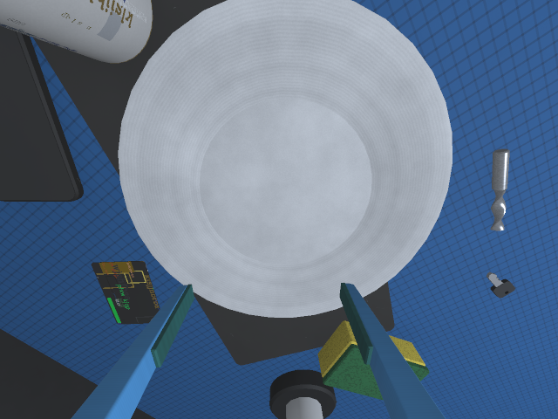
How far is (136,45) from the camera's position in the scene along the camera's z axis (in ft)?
0.45

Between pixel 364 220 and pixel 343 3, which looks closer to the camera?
pixel 343 3

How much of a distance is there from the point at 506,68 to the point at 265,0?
0.18 m

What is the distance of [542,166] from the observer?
0.605 feet

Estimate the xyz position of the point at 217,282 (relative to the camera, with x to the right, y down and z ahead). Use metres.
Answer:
(-0.060, 0.071, 0.207)

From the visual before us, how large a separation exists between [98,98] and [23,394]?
0.47 m

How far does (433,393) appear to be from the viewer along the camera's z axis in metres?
0.31

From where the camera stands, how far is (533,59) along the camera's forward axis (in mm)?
154

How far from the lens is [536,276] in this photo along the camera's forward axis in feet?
0.76

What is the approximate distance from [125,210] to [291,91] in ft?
0.58

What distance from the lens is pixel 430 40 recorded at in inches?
5.86

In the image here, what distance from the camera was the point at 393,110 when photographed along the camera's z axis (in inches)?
6.05

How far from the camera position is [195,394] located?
0.30 m

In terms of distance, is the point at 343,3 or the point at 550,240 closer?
the point at 343,3

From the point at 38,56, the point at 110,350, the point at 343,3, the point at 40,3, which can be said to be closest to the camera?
the point at 40,3

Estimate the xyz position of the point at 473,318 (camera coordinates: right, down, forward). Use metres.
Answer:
(0.233, 0.130, 0.253)

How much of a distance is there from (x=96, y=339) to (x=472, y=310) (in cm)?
44.8
